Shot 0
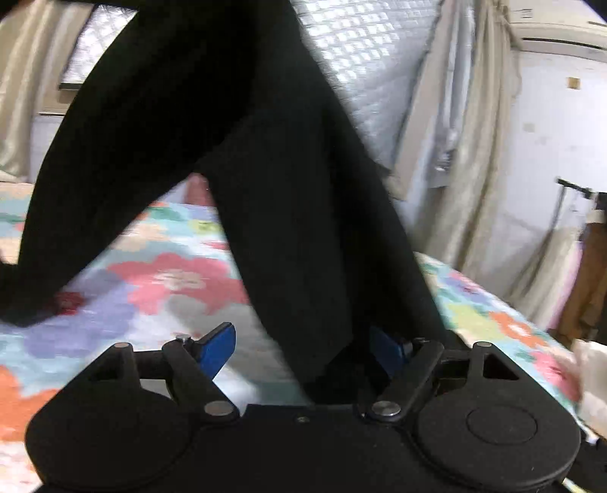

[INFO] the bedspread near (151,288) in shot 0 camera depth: 27cm
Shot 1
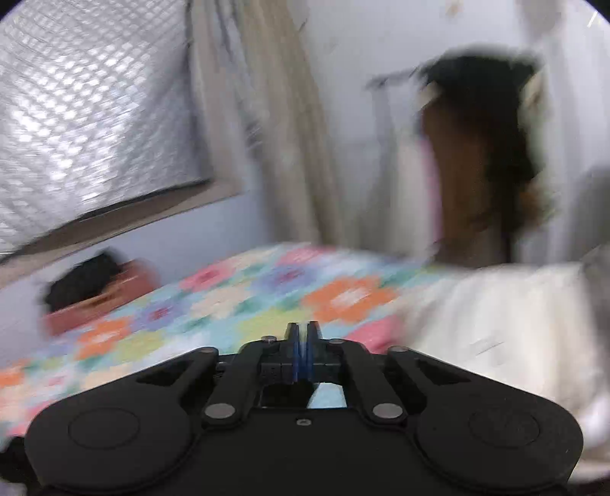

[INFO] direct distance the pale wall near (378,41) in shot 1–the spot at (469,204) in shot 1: 84cm
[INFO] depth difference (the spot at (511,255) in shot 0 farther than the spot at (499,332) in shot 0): 72cm
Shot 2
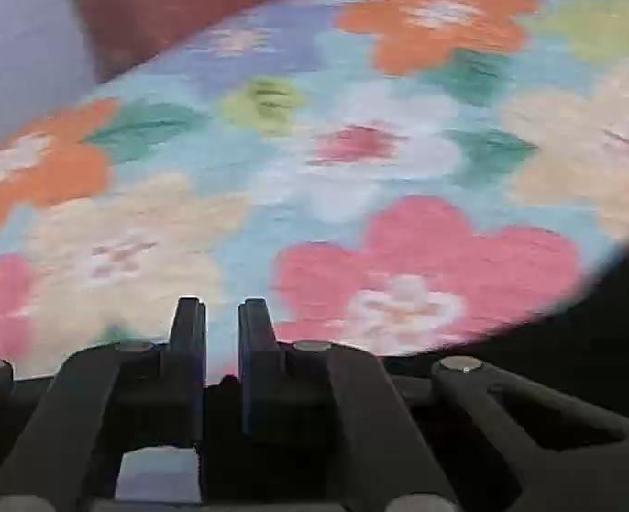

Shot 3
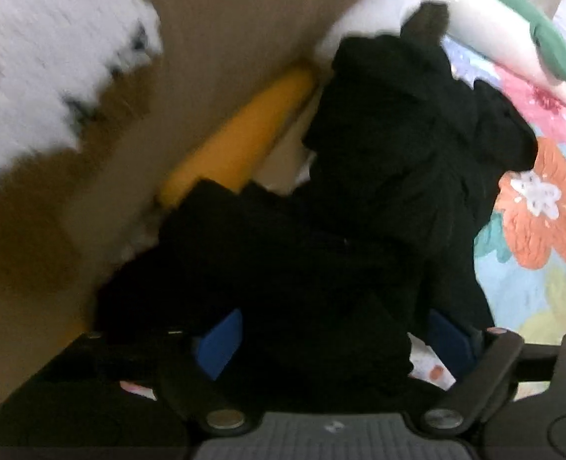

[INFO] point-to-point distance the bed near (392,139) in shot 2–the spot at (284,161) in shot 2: 7cm
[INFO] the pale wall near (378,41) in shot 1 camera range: 93cm
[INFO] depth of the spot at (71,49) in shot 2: 87cm
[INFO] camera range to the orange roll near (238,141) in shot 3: 20cm
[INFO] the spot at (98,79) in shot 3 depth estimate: 10cm
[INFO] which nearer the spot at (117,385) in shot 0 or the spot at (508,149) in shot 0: the spot at (117,385) in shot 0
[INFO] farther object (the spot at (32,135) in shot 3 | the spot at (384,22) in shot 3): the spot at (384,22) in shot 3
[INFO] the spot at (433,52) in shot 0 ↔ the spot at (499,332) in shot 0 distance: 136cm
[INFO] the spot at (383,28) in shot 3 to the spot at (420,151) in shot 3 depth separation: 6cm
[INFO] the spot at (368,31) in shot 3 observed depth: 23cm
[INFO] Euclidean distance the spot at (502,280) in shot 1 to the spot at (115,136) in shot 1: 117cm
